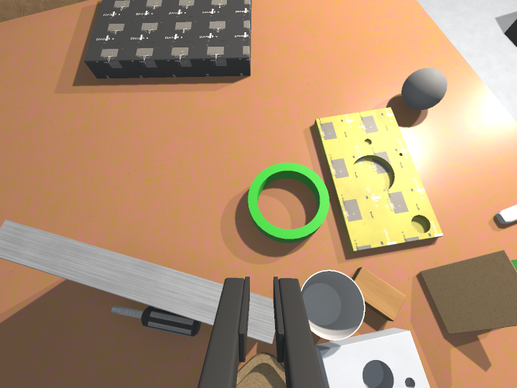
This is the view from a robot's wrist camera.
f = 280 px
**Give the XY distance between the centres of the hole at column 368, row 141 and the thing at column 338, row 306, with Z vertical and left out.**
about 22 cm

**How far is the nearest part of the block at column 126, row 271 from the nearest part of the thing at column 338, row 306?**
about 2 cm

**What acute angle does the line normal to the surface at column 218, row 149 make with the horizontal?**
about 90 degrees

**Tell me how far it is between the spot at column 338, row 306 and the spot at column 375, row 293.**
about 4 cm

